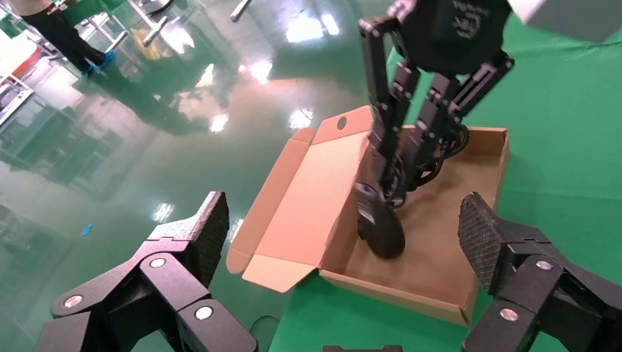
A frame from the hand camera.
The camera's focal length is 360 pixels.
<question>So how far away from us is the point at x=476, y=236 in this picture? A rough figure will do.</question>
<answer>5 in</answer>
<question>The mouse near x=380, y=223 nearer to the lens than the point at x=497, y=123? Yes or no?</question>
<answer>Yes</answer>
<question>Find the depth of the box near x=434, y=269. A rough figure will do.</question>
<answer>17 in</answer>
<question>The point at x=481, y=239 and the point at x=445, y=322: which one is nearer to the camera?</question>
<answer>The point at x=481, y=239</answer>
